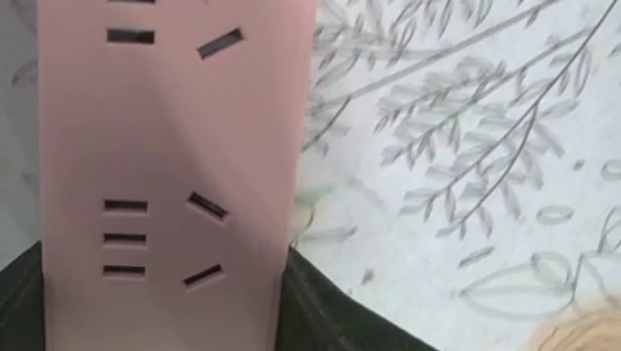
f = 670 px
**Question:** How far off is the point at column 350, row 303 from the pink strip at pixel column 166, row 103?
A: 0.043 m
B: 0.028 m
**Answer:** A: 0.043 m

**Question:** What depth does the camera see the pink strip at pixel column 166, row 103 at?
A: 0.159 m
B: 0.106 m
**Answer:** B: 0.106 m

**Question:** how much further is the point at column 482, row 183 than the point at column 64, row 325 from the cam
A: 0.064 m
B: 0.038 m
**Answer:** B: 0.038 m

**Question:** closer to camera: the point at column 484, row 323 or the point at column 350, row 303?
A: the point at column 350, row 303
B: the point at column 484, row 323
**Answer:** A: the point at column 350, row 303

